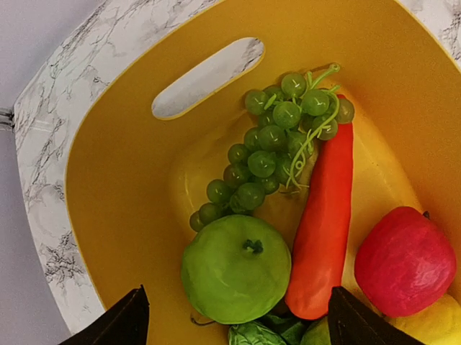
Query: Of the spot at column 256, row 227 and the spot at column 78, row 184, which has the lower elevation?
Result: The spot at column 256, row 227
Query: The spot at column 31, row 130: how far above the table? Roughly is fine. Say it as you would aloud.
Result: Zero centimetres
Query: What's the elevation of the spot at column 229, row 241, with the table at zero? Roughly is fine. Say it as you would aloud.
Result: Seven centimetres
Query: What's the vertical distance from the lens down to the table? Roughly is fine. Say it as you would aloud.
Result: Twenty-one centimetres
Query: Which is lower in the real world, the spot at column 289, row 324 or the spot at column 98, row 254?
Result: The spot at column 289, row 324
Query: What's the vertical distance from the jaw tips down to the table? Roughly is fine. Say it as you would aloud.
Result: Eleven centimetres
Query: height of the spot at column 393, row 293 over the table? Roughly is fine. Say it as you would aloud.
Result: Seven centimetres
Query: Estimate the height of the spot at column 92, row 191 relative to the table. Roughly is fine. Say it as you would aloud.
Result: Ten centimetres
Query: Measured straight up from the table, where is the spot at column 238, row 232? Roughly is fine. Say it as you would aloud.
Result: Six centimetres
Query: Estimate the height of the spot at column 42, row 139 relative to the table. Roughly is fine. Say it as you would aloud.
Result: Zero centimetres
